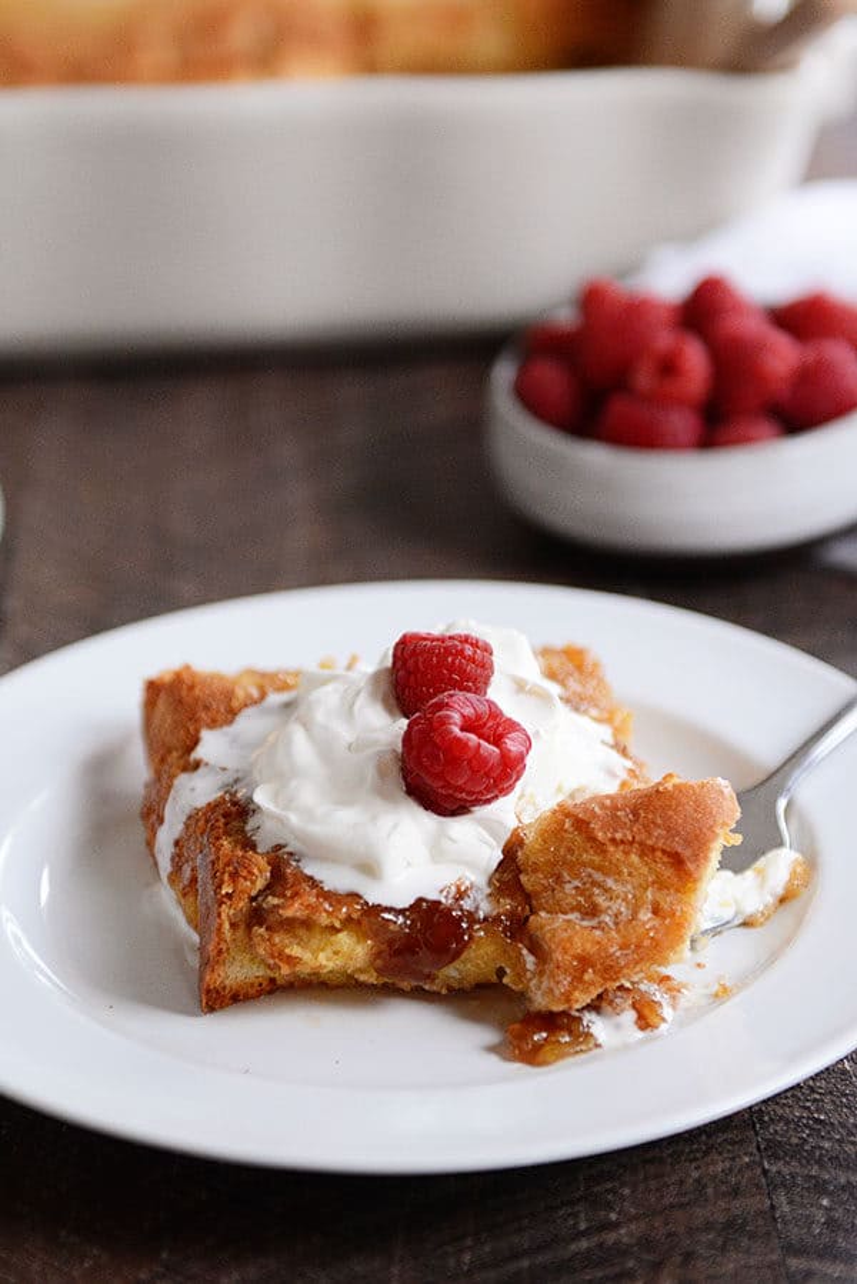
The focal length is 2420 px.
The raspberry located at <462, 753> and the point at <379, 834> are 2.0 centimeters apart.
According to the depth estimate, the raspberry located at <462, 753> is 39.8 centimeters from the camera.
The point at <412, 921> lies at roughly 40.1 centimeters from the camera.
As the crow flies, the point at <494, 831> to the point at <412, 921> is 2.1 centimeters.
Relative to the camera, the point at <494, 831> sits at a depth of 40.8 centimeters.
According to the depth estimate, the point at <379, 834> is 40.2 centimeters from the camera.
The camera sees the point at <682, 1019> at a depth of 39.4 centimeters.
